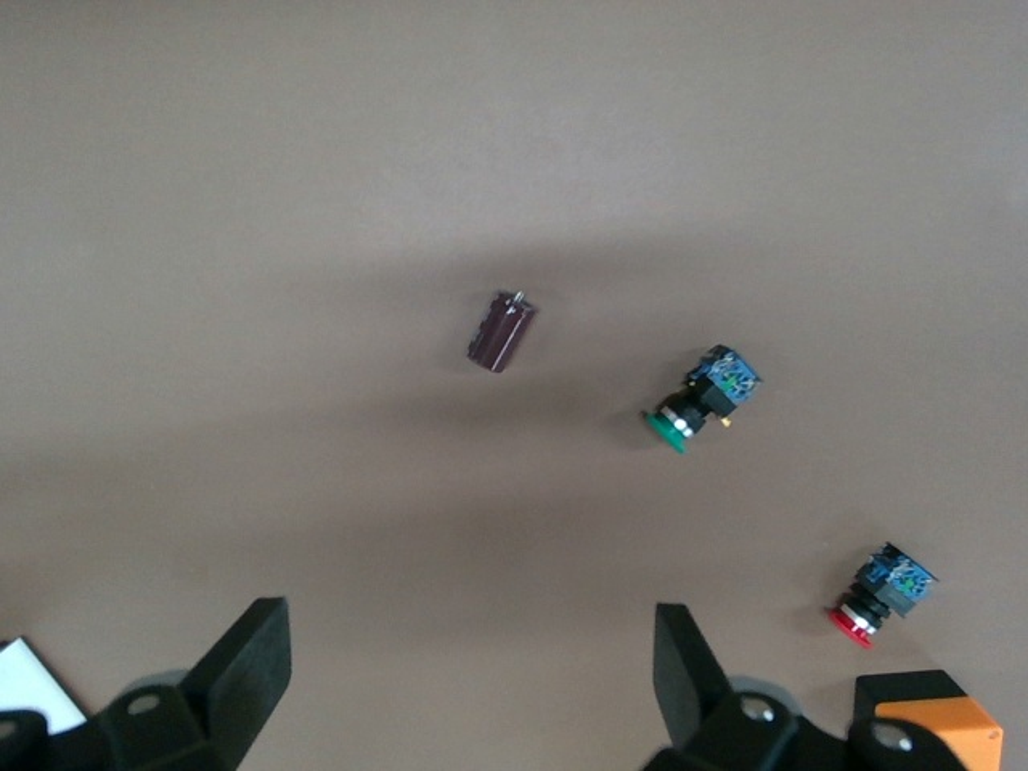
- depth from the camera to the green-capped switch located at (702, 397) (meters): 0.44
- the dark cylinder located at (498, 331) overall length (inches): 2
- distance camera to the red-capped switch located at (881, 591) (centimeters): 47
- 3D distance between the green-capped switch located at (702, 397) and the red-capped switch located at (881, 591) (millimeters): 214
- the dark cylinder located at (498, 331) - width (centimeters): 3
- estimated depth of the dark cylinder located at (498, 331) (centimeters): 42
